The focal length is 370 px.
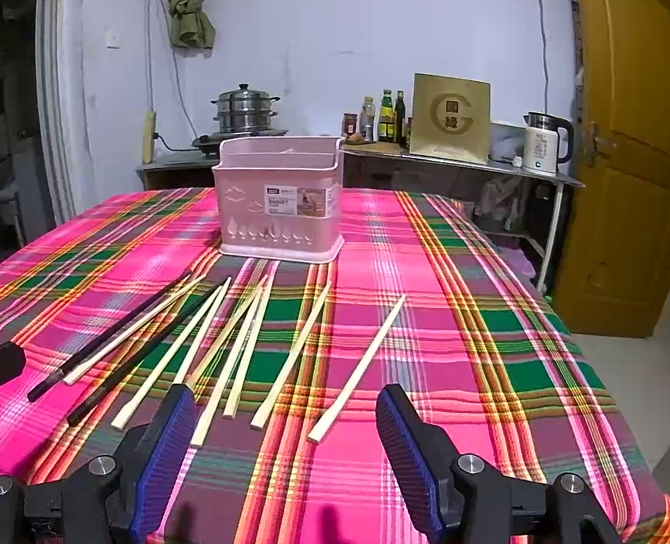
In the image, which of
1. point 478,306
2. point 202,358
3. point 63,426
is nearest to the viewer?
point 63,426

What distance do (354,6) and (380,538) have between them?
1.90 meters

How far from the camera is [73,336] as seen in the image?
0.27m

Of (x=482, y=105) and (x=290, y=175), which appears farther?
(x=482, y=105)

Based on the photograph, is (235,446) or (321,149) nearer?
(235,446)

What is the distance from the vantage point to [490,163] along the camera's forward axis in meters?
1.31

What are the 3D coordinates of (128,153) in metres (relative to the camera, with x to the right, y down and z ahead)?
(-0.828, -0.508, 1.290)

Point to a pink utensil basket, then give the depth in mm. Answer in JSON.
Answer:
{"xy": [279, 205], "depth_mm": 407}

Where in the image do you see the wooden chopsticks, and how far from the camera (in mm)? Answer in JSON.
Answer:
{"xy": [357, 370], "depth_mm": 254}

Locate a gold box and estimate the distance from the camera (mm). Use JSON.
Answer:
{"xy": [449, 118], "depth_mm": 1201}

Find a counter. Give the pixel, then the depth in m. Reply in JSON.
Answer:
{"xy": [459, 161], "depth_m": 1.255}

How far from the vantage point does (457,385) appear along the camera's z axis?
24.5 cm

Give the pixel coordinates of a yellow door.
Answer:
(626,137)

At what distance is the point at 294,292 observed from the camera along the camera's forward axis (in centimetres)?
35.9

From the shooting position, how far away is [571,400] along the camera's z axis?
0.22m

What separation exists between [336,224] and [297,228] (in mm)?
57

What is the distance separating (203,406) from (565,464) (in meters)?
0.24

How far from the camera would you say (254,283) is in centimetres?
37.8

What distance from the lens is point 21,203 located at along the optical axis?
4.884 feet

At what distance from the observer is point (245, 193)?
16.10 inches

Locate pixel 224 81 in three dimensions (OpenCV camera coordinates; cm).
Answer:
(-52.7, -98.6, 164.7)

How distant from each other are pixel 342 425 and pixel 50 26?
1595 mm

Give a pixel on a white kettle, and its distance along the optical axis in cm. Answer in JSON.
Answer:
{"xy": [545, 141], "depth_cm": 115.3}
